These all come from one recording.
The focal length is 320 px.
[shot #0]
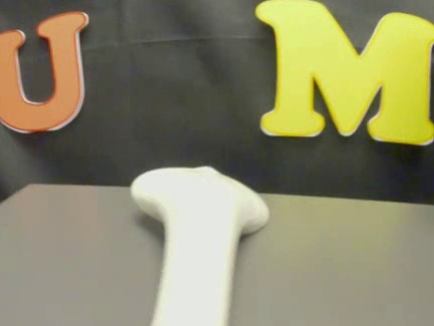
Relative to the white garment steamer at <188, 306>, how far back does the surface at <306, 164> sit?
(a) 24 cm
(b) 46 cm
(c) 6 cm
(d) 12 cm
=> b
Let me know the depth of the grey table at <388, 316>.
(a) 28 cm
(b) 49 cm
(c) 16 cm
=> c
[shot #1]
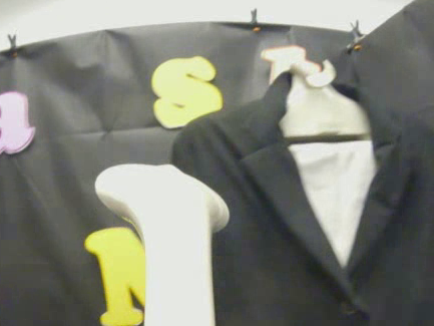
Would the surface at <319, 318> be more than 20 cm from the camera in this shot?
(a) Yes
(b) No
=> a
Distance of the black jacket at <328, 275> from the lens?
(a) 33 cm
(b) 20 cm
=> a
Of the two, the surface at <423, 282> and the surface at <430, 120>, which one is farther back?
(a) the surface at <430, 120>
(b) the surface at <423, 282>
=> a
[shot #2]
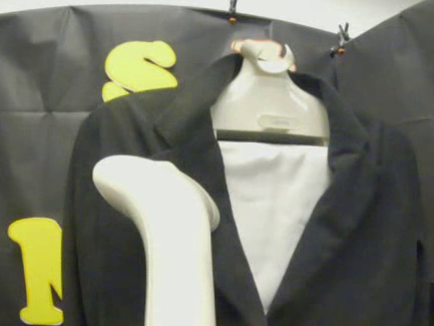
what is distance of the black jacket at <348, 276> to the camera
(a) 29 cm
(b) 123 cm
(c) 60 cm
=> a
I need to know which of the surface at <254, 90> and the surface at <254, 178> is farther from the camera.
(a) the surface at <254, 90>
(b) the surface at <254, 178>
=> a
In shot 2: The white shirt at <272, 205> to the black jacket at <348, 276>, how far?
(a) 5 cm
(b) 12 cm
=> b
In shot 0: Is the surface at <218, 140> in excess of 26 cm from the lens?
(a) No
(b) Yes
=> b
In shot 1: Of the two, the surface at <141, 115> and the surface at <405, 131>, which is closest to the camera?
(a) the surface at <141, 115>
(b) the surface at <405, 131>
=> b
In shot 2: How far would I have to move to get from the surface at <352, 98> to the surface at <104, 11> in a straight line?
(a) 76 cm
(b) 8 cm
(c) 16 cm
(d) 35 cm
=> a
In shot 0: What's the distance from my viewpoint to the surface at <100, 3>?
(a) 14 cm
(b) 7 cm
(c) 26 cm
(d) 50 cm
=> d
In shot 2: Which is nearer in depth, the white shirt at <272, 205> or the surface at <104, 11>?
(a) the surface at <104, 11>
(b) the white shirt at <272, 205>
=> b
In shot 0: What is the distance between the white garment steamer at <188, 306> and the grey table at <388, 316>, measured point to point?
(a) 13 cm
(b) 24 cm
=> a
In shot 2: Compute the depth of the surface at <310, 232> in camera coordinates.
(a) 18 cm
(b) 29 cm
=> b
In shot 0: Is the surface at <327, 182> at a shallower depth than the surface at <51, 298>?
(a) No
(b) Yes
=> a
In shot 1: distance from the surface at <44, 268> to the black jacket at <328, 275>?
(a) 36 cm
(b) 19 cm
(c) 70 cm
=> c
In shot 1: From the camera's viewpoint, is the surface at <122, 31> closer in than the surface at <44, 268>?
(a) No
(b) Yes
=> a
